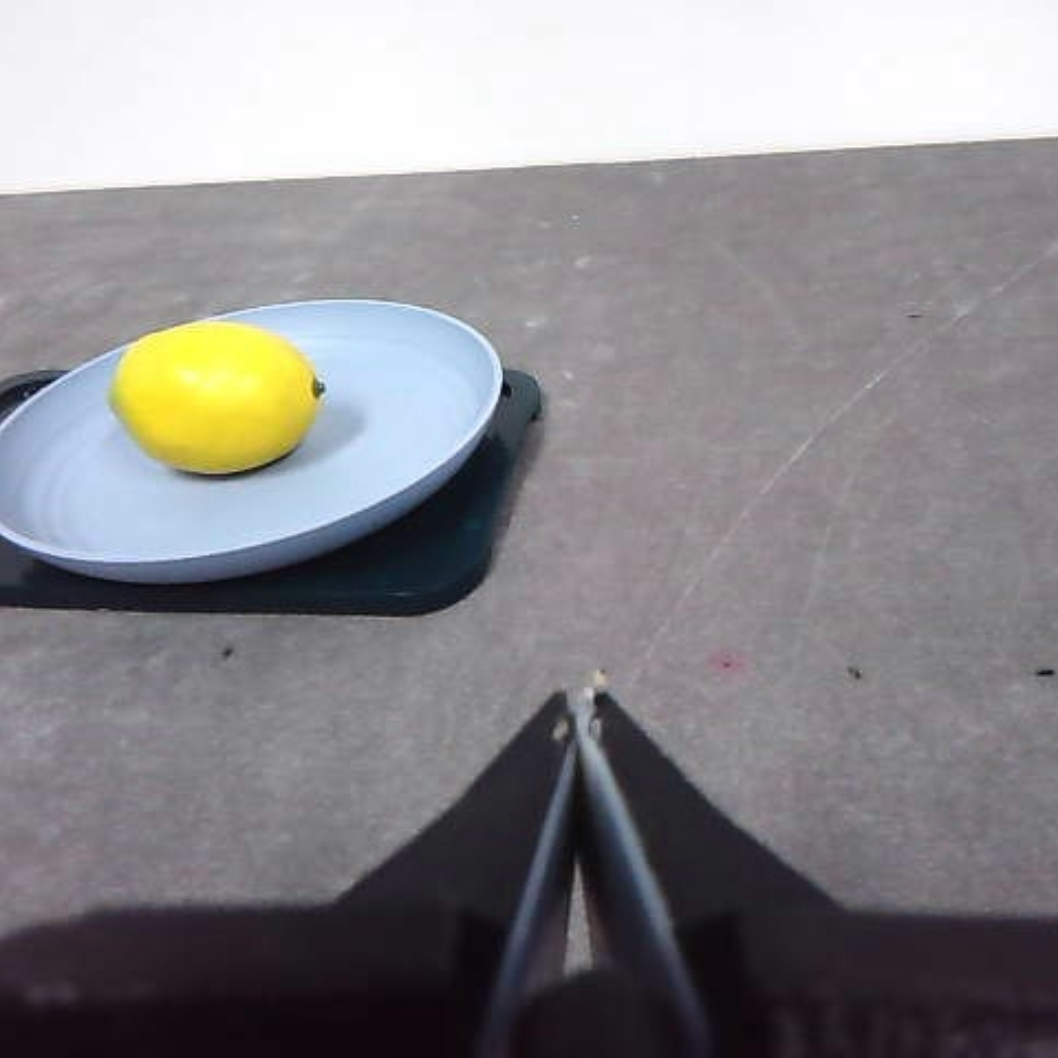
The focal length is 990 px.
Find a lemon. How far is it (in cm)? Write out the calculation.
Position in the image: (212, 395)
Endpoints: (196, 470), (233, 323)
Span in pixels = sqrt((233 - 196)^2 + (470 - 323)^2) = 152 px
Real span ≈ 5.7 cm
Depth = focal length * real span / span in pixels = 990 * 5.7 / 152 = 37.1 cm
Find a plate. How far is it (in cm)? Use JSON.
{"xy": [65, 486], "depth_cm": 38.8}
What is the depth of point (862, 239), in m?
0.57
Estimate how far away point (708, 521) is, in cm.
35.8
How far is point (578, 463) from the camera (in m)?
0.40
